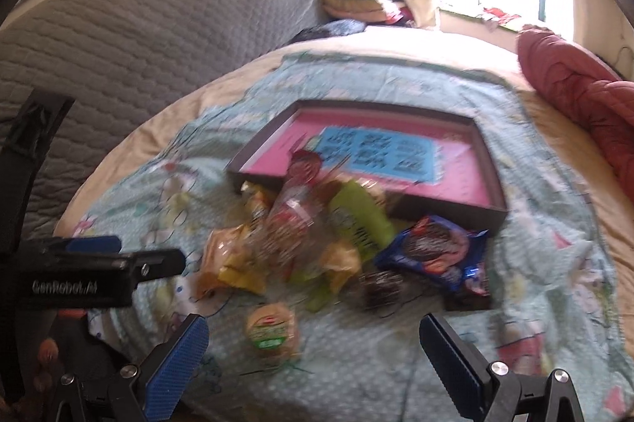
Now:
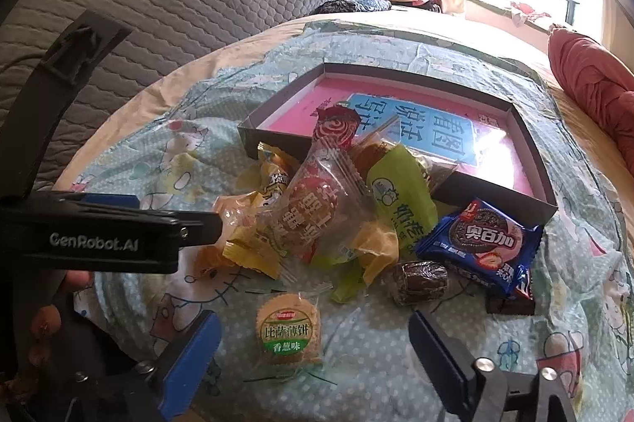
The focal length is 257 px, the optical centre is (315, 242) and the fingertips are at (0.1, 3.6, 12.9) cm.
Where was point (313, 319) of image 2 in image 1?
[290, 321]
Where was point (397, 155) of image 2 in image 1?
[350, 188]
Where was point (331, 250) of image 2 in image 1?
[304, 268]
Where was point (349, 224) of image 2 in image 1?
[316, 247]
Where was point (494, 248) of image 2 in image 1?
[440, 255]
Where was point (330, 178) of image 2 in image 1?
[298, 212]
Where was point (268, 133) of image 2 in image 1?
[249, 174]
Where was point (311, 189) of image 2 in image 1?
[283, 222]
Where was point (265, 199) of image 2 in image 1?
[250, 232]
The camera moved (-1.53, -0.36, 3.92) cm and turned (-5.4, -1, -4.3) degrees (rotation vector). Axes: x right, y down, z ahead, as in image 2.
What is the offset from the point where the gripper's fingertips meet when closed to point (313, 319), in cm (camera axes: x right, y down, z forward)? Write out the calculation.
Same point in image 1: (290, 321)
Lens distortion: too large to triangulate
Depth by eye ~ 12.2 cm
Right of the camera = (x - centre x) * depth / focal length = (313 - 315) * 12.2 / 257 = -0.1 cm
Down from the camera = (y - centre y) * depth / focal length = (319 - 242) * 12.2 / 257 = 3.7 cm
From the fingertips = (right, down, depth) - fingertips = (-0.1, 3.7, 12.2) - (0.1, 3.6, 12.9) = (-0.2, 0.1, -0.7) cm
If I closed now, would that point be between the fingertips? yes
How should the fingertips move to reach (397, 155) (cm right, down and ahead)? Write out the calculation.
Same point in image 1: (350, 188)
Lens distortion: too large to triangulate
Depth by eye ~ 14.5 cm
Right of the camera ~ 5.0 cm
Down from the camera ~ -5.3 cm
From the fingertips = (right, down, depth) - fingertips = (5.0, -5.3, 14.5) - (0.1, 3.6, 12.9) = (4.9, -8.9, 1.6) cm
If I closed now, would that point be between the fingertips? no
